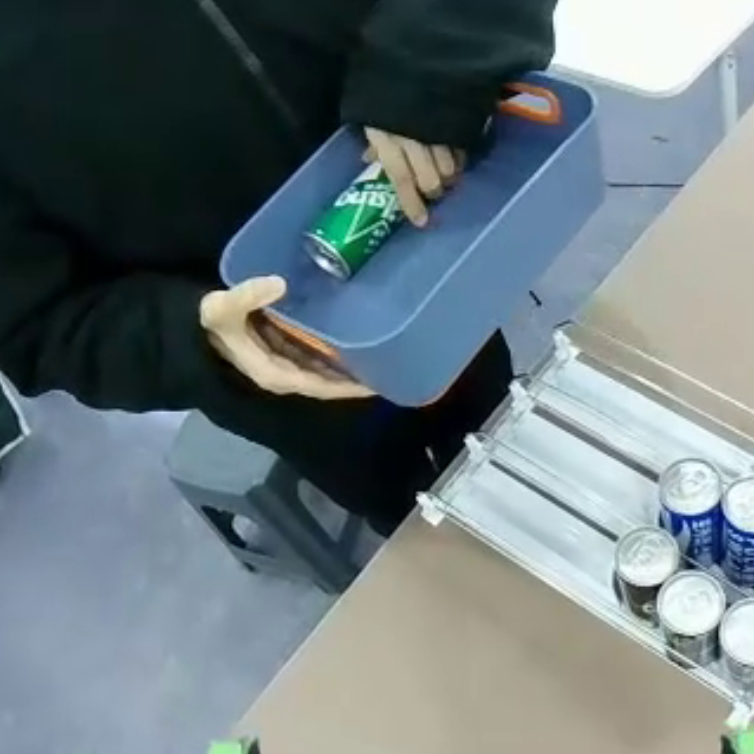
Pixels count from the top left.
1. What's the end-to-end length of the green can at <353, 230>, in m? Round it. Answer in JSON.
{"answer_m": 0.09}
